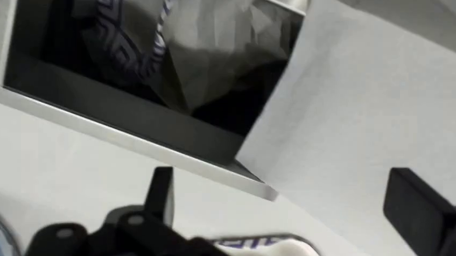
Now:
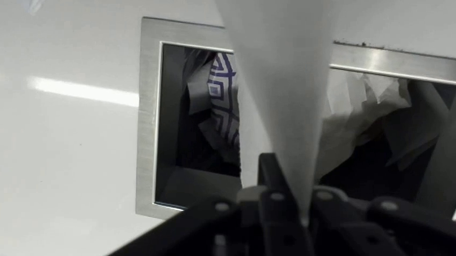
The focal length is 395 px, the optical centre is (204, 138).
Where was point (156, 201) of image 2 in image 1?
[5, 86]
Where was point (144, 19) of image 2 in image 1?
out of view
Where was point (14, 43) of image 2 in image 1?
out of view
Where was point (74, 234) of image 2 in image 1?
out of view
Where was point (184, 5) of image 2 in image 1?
out of view
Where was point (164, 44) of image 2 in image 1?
out of view
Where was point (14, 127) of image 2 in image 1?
out of view
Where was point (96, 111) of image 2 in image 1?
out of view
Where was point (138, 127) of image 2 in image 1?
out of view
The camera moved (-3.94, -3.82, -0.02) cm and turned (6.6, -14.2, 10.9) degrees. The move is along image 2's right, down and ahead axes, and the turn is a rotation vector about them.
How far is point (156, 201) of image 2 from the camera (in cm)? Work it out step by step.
Match in image 1: (5, 86)
Lens distortion: small
With the camera's turn undone = (5, 86) rotated by (-6.6, 14.2, -10.9) degrees = (115, 160)
Parallax in x = 115 − 156 = -41 px
Pixels from centre = 115 − 204 = -89 px
Depth = (focal length × move right − pixels from centre × move ahead) / parallax = (395 × (-3.94) − (-89) × (-0.02)) / (-41) = (-1556.3 − 1.78) / (-41) = -1558.08 / (-41) = 38.0 cm
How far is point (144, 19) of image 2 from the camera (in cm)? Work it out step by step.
Match in image 1: out of view, so can't triangulate
Depth by eye ≈ 30.6 cm
